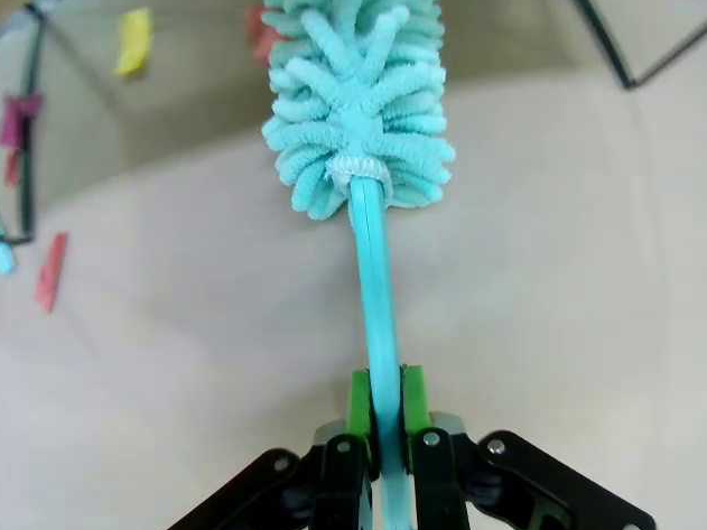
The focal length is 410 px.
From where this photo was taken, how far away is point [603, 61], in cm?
20.3 cm.

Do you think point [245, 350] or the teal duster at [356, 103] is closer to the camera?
The teal duster at [356, 103].

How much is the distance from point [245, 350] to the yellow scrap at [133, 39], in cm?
21.1 cm.

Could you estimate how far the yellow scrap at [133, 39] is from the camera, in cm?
21.1 cm.

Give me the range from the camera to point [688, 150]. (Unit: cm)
19.8 cm.

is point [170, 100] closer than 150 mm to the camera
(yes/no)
No.

